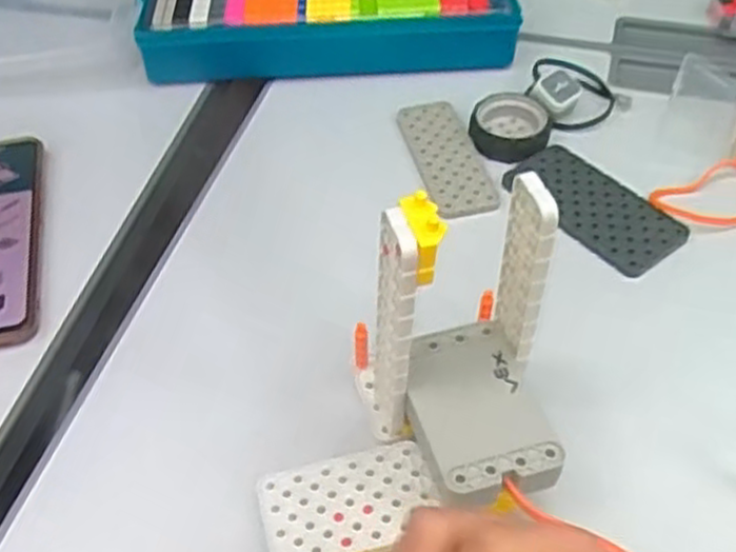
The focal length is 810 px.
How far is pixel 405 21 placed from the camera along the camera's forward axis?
0.54 m

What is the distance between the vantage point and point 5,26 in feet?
2.02

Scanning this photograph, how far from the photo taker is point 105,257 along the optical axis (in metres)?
0.46

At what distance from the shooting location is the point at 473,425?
33.3 centimetres

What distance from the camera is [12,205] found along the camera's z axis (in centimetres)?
46.2

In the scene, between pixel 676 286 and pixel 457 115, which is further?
pixel 457 115

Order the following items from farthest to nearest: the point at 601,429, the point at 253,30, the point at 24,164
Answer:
the point at 253,30 → the point at 24,164 → the point at 601,429

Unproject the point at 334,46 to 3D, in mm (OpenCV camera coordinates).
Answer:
(-23, -156, 552)

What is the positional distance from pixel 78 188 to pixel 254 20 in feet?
0.53

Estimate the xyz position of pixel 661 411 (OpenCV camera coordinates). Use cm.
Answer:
(13.6, 6.3, 38.5)

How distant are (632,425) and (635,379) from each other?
0.081 feet

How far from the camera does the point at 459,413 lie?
1.105 ft

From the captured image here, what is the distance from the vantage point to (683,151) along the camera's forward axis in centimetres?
50.1

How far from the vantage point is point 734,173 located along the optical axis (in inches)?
19.24

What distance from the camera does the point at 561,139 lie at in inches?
19.93

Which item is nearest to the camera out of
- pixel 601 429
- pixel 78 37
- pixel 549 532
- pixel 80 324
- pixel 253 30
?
pixel 549 532

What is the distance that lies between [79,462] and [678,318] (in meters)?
0.31

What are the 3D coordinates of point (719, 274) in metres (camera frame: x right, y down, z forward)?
(0.186, -0.001, 0.440)

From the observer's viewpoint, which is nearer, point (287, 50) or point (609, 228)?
point (609, 228)

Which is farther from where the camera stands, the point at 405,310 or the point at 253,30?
the point at 253,30

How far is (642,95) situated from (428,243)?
31.8 cm

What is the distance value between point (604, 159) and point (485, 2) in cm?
14.4

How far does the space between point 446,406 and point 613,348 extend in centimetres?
11.1
